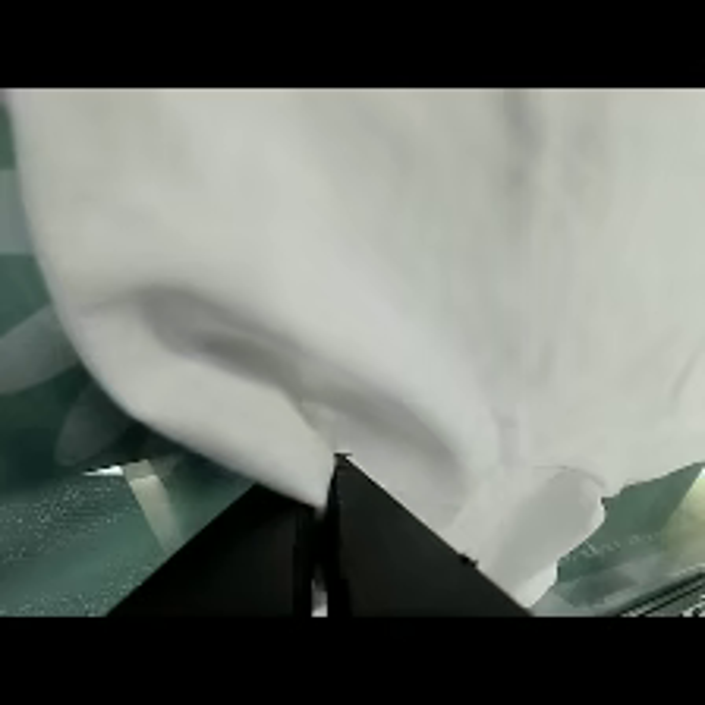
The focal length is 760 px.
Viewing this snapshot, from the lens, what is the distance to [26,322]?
12.5 centimetres
